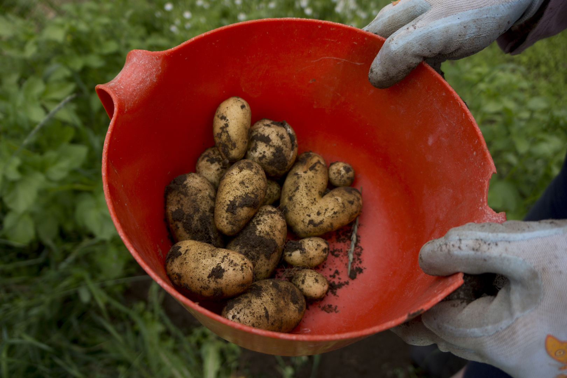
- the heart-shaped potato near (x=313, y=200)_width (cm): 7
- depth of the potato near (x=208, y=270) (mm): 274
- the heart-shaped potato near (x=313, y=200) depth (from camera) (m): 0.35
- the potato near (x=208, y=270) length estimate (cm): 6
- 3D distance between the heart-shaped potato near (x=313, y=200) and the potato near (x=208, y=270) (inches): 5
